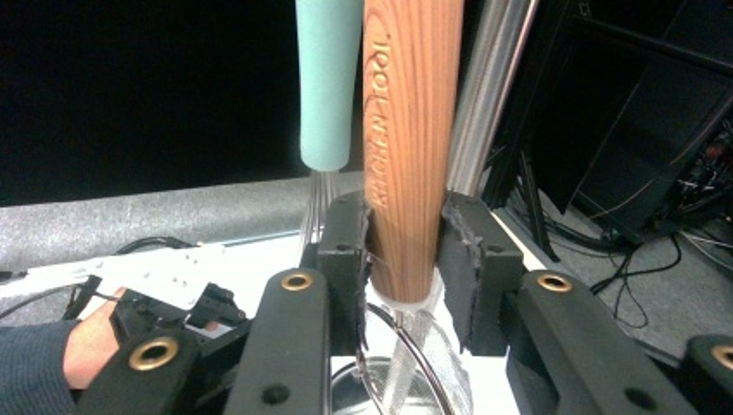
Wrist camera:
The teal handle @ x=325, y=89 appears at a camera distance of 14.6 cm.
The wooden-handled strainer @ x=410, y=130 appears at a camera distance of 8.4 cm.
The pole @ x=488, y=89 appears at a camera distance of 13.4 cm.
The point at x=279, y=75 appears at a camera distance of 114.6 cm.
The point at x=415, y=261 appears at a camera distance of 9.7 cm.
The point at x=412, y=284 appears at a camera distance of 10.2 cm.
